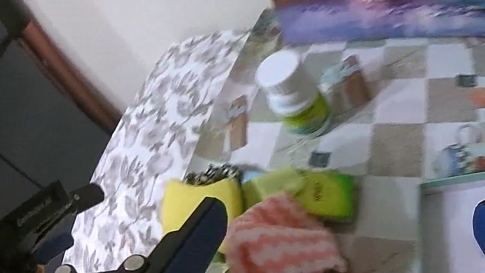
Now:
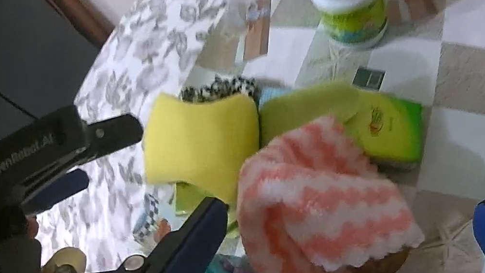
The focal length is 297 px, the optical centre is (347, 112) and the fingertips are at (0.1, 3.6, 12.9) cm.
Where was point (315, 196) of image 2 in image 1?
[271, 239]
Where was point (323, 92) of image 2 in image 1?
[281, 174]
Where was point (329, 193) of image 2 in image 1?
[278, 237]
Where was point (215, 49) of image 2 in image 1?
[208, 141]
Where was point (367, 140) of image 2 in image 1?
[311, 205]
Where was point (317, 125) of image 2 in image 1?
[276, 198]
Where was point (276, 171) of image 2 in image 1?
[246, 227]
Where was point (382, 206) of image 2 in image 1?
[314, 245]
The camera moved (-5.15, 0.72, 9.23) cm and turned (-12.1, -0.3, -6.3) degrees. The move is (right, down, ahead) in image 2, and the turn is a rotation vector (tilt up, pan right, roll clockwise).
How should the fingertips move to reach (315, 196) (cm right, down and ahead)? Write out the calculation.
Same point in image 1: (271, 239)
Lens distortion: too large to triangulate
Estimated depth ≈ 11.9 cm
Right of the camera = (x − centre x) × depth / focal length = (315 − 347) × 11.9 / 297 = -1.3 cm
Down from the camera = (y − centre y) × depth / focal length = (196 − 112) × 11.9 / 297 = 3.4 cm
From the fingertips = (right, down, depth) − fingertips = (-1.3, 3.4, 11.9) − (0.1, 3.6, 12.9) = (-1.4, -0.2, -1.0) cm
Between the fingers? yes
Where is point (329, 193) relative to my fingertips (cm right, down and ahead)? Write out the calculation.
Same point in image 1: (278, 237)
Lens distortion: too large to triangulate
Estimated depth ≈ 12.5 cm
Right of the camera = (x − centre x) × depth / focal length = (329 − 347) × 12.5 / 297 = -0.8 cm
Down from the camera = (y − centre y) × depth / focal length = (193 − 112) × 12.5 / 297 = 3.4 cm
From the fingertips = (right, down, depth) − fingertips = (-0.8, 3.4, 12.5) − (0.1, 3.6, 12.9) = (-0.9, -0.2, -0.4) cm
Between the fingers? yes
